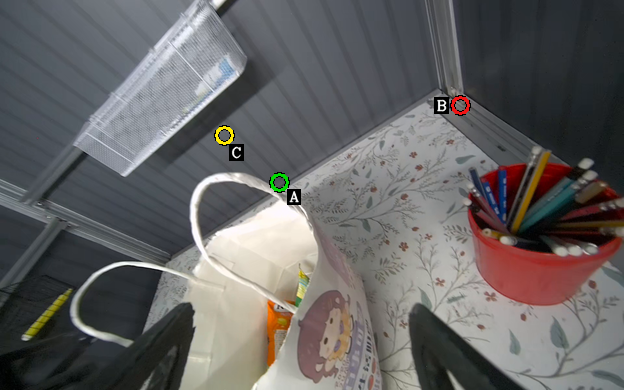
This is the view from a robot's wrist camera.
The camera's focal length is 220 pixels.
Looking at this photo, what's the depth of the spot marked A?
Somewhere near 0.766 m.

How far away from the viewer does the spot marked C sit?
About 0.626 m.

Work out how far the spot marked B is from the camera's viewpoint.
Its depth is about 0.540 m.

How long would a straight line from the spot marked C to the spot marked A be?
The distance is about 0.232 m.

